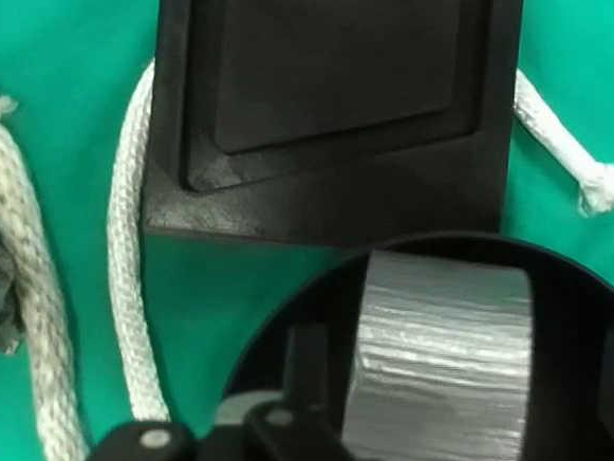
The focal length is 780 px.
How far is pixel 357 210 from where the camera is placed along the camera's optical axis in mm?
317

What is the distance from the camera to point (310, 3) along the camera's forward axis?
1.039ft

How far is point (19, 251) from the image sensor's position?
33.0 centimetres

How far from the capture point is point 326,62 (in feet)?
1.039

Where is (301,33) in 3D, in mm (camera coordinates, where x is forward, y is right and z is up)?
(317, -2, 79)

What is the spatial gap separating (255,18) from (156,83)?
0.047 metres

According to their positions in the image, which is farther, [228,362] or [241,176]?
[228,362]

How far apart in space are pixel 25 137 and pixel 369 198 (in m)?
0.153

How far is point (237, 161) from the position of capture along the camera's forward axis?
1.045 feet

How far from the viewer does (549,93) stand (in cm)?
35.1

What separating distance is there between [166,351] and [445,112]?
6.21 inches

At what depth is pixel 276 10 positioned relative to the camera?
31.6 cm

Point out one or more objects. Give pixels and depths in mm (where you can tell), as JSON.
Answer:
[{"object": "tape", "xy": [439, 372]}, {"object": "bowl", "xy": [583, 309], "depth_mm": 282}]

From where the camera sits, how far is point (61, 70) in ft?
1.136

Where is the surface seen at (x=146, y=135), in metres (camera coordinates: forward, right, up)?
(0.337, -0.069, 0.040)

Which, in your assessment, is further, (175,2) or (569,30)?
(569,30)

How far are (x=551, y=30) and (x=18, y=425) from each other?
0.295 metres
